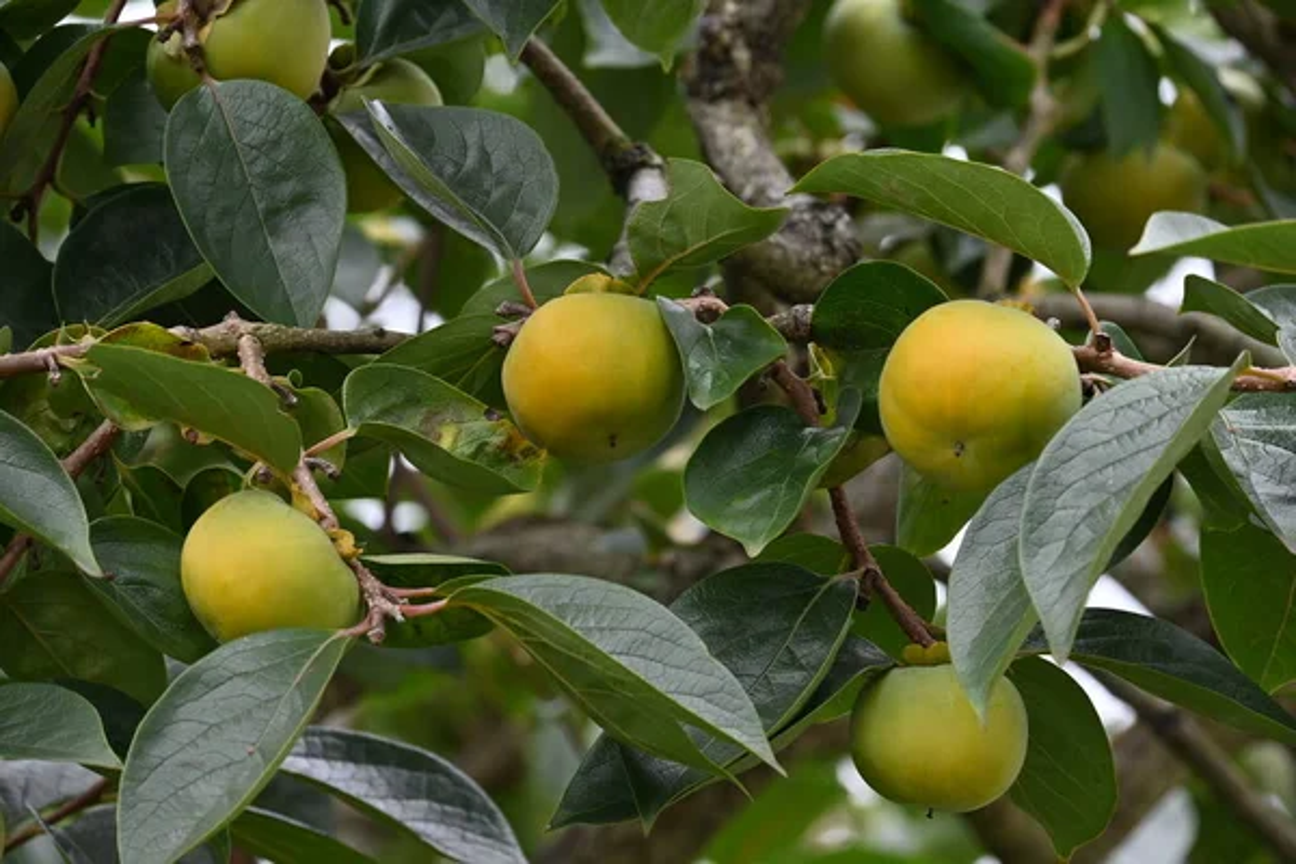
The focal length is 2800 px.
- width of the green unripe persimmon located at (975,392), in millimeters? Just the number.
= 59
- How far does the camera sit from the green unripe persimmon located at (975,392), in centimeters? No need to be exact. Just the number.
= 81
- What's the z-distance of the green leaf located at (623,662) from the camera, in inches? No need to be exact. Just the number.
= 31
